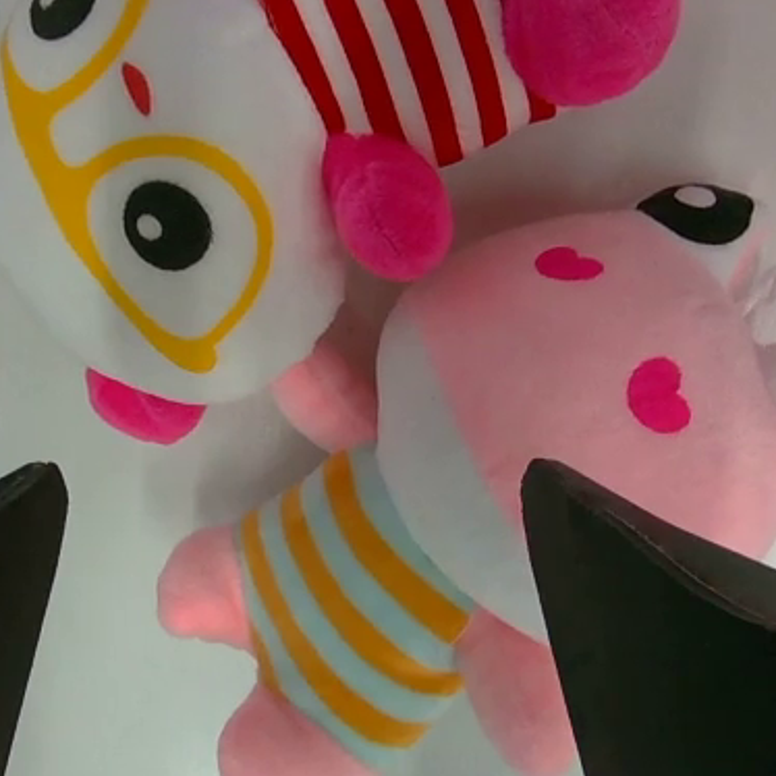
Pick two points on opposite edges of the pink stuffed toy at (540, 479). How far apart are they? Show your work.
True size ~ 17.6 cm
Endpoints: (223, 772), (734, 301)
Size in the image = sqrt((734 - 223)**2 + (772 - 301)**2) = 695 px
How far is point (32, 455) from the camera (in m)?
0.308
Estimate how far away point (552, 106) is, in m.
0.189
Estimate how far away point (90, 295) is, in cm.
20.3
